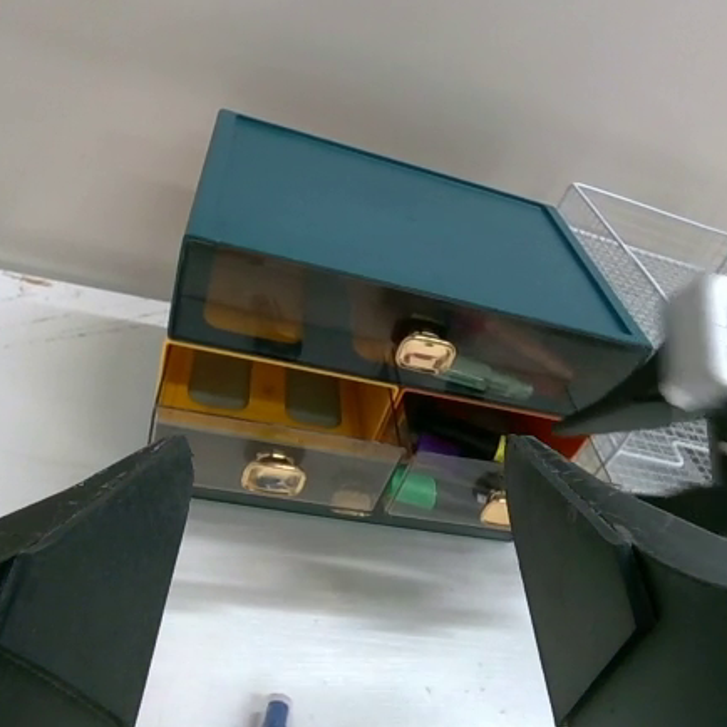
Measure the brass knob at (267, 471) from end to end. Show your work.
Actual size ≈ 3.8 cm
Edges: (244, 468), (306, 477)
Apparent size = √((306 − 244)² + (477 − 468)²) = 63 px
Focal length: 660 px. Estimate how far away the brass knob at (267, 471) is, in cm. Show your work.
Depth = focal length × actual size ÷ apparent size = 660 × 3.8 ÷ 63 = 39.8 cm
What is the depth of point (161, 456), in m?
0.130
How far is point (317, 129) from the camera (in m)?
0.646
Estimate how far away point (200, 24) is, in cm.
57.7
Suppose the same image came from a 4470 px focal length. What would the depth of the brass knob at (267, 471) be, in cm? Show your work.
Depth = focal length × actual size ÷ apparent size = 4470 × 3.8 ÷ 63 = 269.6 cm
